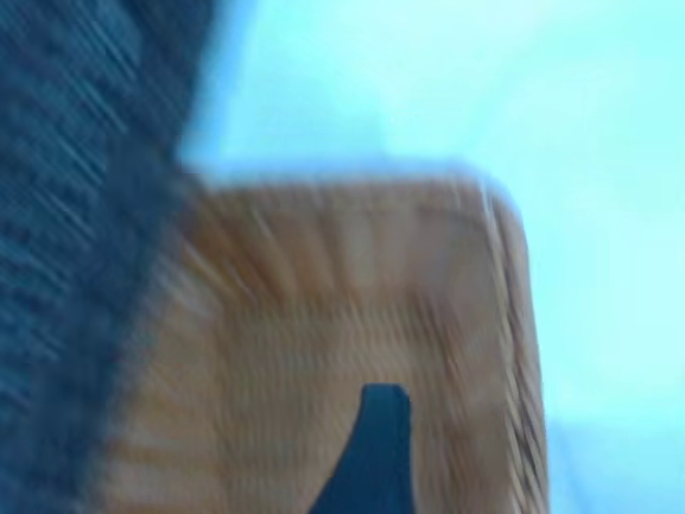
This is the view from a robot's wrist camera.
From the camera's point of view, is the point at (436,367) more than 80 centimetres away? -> no
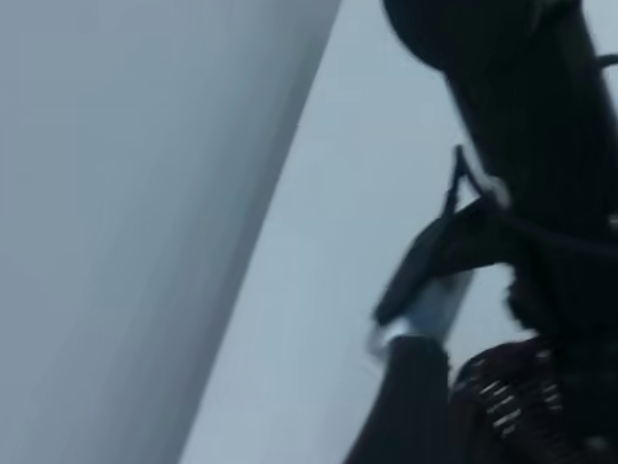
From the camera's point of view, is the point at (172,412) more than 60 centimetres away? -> yes
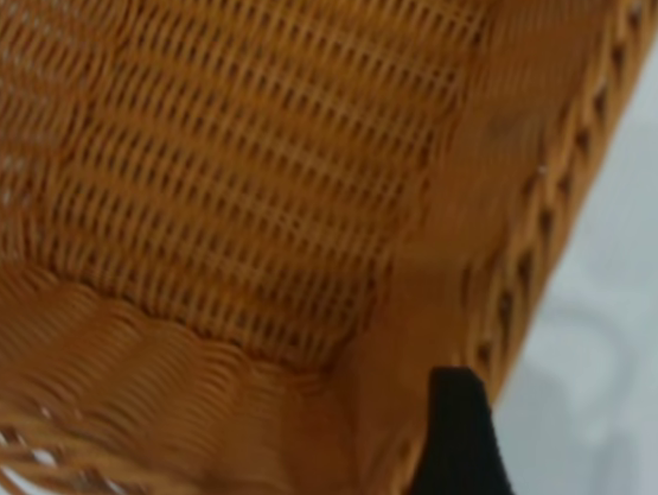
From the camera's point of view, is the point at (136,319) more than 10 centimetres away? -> yes
